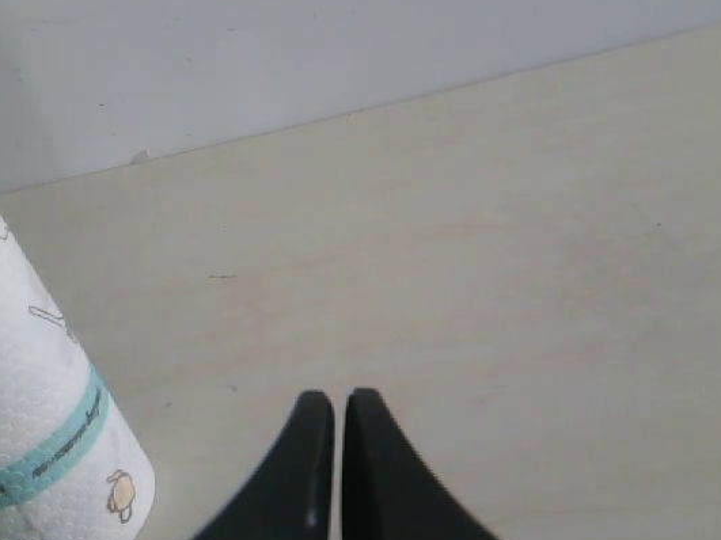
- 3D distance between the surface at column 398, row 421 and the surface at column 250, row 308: 14.8 cm
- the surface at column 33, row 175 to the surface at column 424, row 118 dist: 41.0 cm
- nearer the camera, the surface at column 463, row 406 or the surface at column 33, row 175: the surface at column 463, row 406
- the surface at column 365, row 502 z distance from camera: 8.3 cm
